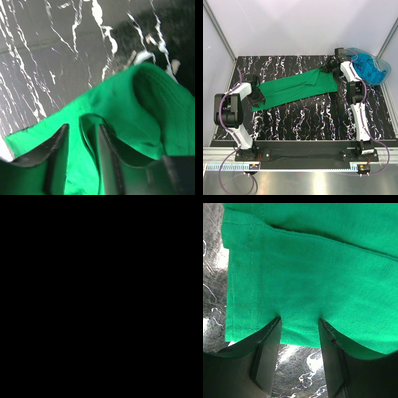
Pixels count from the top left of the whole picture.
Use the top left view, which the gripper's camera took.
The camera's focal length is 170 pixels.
<question>The green cloth @ (127, 103) is how far from the camera (cm)? Leave out the unit.</question>
<answer>11.7</answer>
<question>Relative to where the hand is now, is the green cloth @ (127, 103) left or right?</question>
<answer>right</answer>
